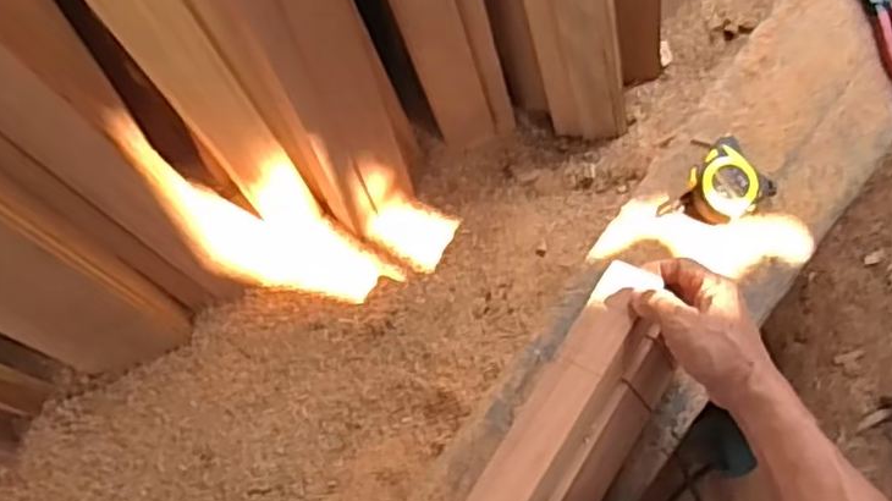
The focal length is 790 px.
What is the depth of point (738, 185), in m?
0.756
